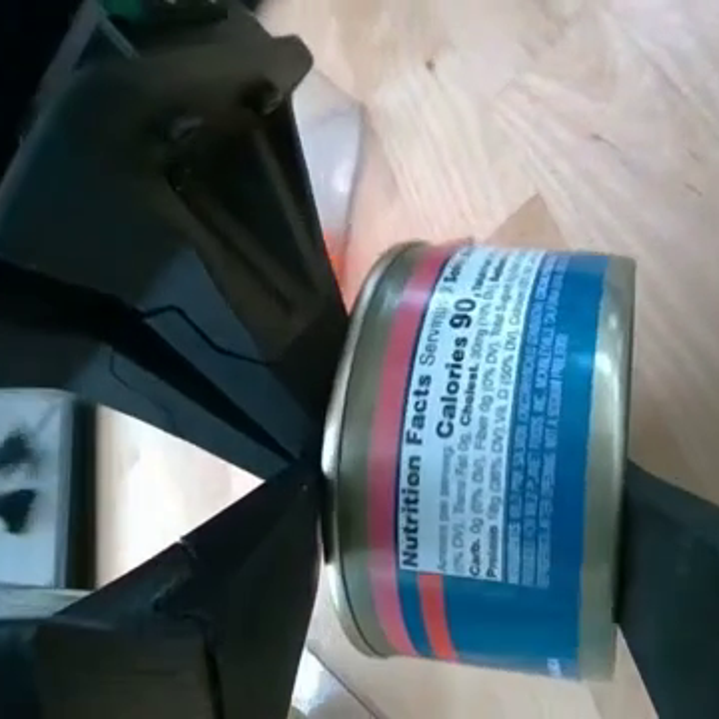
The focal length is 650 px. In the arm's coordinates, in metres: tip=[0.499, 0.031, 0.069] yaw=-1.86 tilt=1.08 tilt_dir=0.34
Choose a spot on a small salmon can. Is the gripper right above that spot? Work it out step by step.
Small salmon can: at (486, 458)
Where the gripper would land: (657, 532)
Gap right in the image: about 0.017 m, ignoring height (the point only appears left of the landing spot because of the viewpoint)
Gap up in the image: about -0.003 m
Image right, in the arm's axes = (cos(yaw), sin(yaw)) = (cos(-1.86), sin(-1.86)) = (-0.285, -0.958)
Image up, in the arm's axes = (-sin(yaw), cos(yaw)) = (0.958, -0.285)
Move = gap right * image right + gap up * image up = 0.017 * (-0.285, -0.958) + (-0.003) * (0.958, -0.285) = (-0.008, -0.015) m
Goal = tip + move = (0.499, 0.031) + (-0.008, -0.015) = (0.491, 0.016) m
Length of the move = sqrt((-0.008)^2 + (-0.015)^2) = 0.017 m
Lined up (within 0.02 m)? 0.017 < 0.02, so yes
